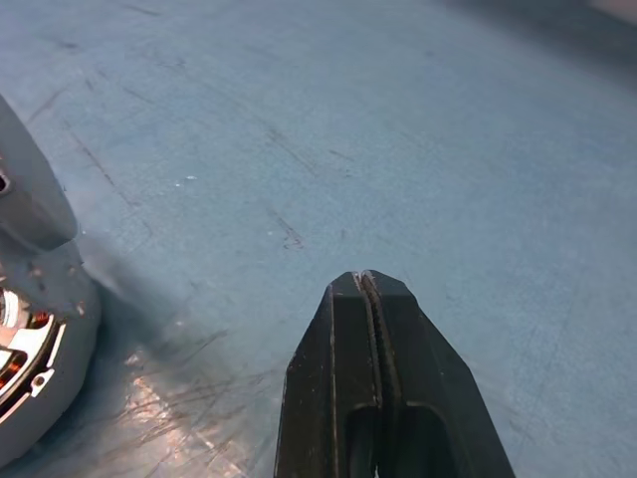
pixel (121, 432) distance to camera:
14.5 cm
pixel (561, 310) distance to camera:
19.3 cm
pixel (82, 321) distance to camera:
13.5 cm
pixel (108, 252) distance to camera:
18.5 cm
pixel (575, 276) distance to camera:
20.6 cm
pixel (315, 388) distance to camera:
6.3 cm
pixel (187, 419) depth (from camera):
15.0 cm
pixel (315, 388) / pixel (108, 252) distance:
15.7 cm
